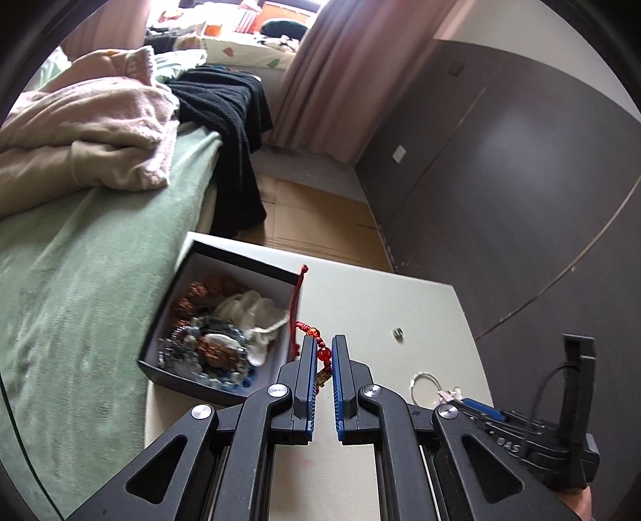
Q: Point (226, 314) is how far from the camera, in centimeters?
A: 19.3 cm
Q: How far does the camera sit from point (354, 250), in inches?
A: 43.4 in
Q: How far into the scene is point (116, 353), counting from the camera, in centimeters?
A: 15.5 cm
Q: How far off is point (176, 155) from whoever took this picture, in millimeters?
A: 347 mm
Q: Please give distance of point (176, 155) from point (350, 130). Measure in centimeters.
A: 131.4 cm
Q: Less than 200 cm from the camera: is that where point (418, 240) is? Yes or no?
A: Yes
